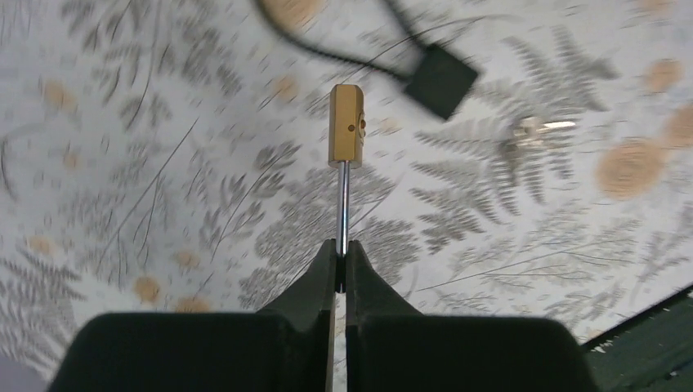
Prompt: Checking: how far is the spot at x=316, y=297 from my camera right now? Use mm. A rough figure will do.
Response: 84

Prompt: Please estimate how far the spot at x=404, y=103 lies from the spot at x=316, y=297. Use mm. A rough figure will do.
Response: 158

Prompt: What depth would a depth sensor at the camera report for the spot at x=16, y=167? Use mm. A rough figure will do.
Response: 234

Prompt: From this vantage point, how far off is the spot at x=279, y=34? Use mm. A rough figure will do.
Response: 199

